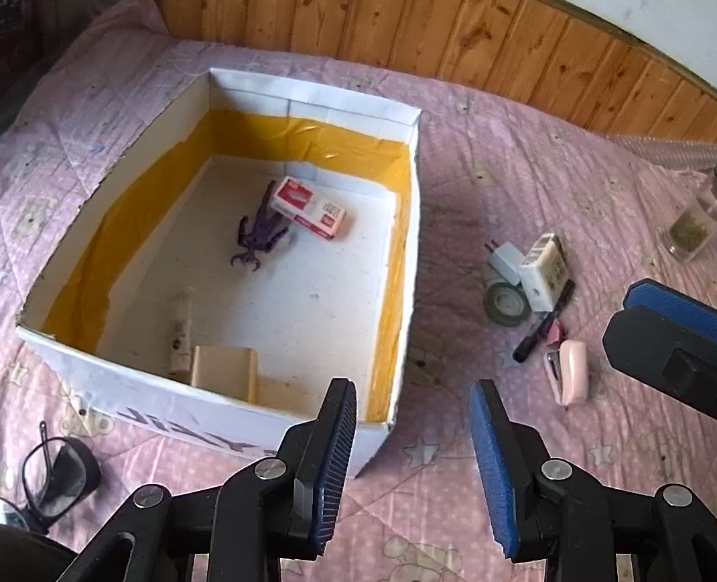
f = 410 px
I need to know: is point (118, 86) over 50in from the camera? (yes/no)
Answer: no
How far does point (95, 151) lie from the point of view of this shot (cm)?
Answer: 43.2cm
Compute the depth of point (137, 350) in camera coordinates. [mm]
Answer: 306mm
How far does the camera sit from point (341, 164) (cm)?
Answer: 42.6cm
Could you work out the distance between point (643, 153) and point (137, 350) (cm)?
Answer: 92.3cm
